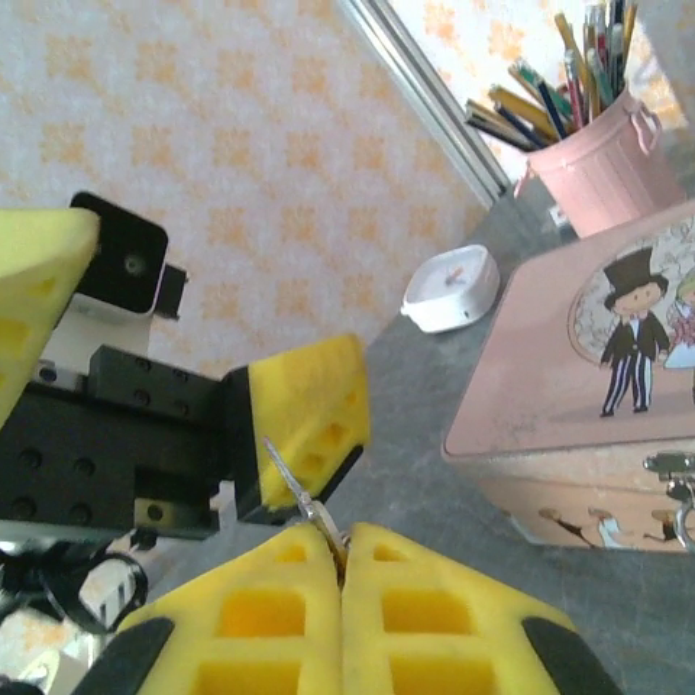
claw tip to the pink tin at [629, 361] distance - 222 mm
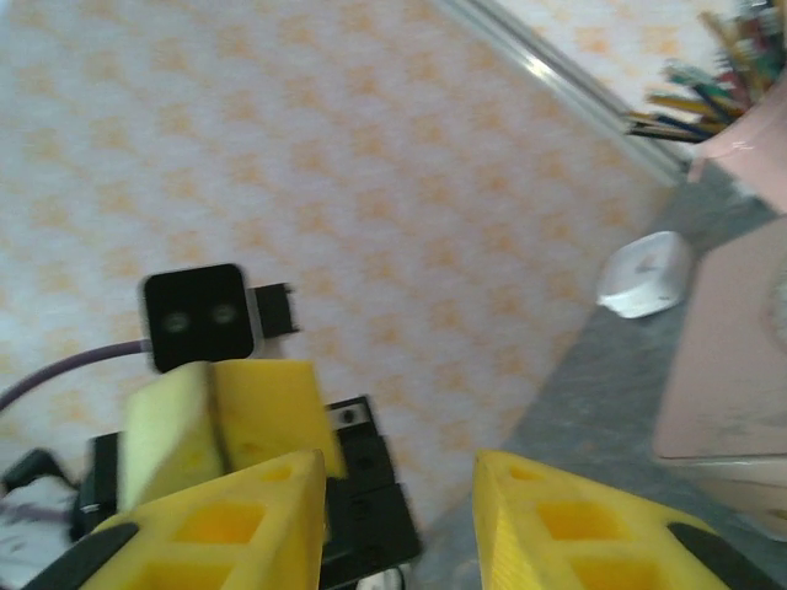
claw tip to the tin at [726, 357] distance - 267 mm
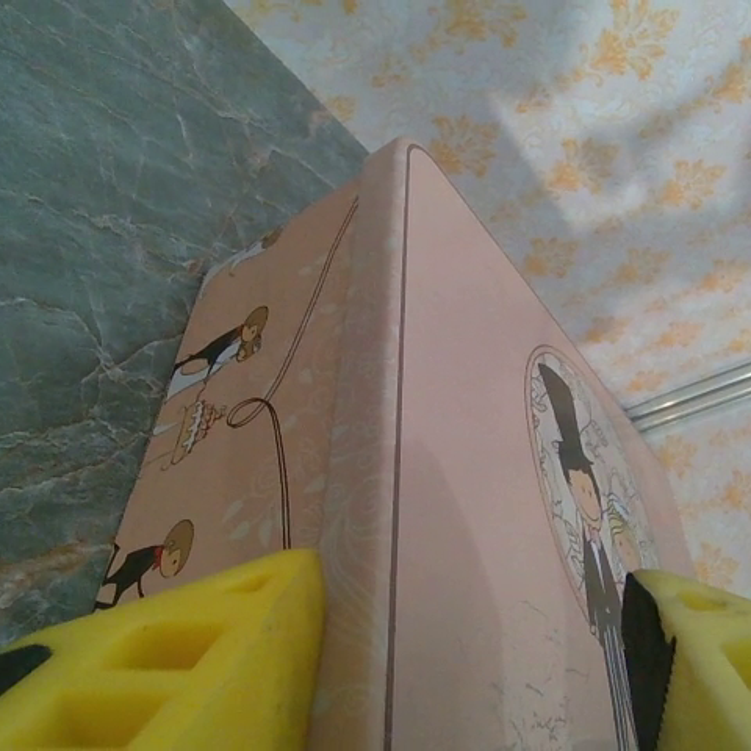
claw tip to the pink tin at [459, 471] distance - 33 mm
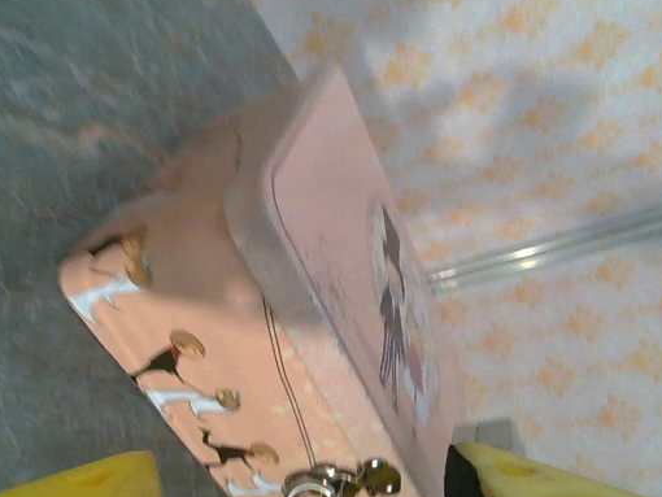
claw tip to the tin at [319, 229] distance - 98 mm
